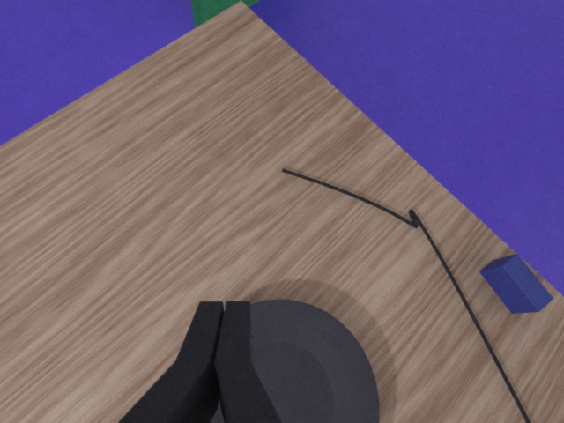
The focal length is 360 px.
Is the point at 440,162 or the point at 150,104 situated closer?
the point at 150,104

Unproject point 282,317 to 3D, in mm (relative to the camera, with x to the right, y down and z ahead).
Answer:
(0, 99, 333)

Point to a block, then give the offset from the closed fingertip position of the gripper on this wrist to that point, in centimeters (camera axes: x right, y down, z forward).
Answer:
[515,285], offset (25.2, 3.1, 22.2)

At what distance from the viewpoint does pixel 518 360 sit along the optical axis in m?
0.366

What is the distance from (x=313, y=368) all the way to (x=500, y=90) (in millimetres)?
1550

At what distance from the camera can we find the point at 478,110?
1.401 metres

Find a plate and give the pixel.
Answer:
(310, 366)

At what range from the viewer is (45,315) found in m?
0.316

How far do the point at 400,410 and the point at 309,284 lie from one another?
0.142 m

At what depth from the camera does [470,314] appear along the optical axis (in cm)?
37.2

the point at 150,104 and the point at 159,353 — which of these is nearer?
the point at 159,353

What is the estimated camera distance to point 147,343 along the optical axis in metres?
0.321

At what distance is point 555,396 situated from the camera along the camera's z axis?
0.360 meters

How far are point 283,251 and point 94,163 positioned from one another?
0.214 metres

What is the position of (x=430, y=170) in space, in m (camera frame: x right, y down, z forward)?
(0.530, -0.146, 1.280)

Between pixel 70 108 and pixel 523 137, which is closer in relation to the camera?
pixel 70 108

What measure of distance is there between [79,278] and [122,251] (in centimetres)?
4.3

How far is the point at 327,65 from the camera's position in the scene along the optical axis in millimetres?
1363

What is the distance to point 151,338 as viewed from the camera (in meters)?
0.322
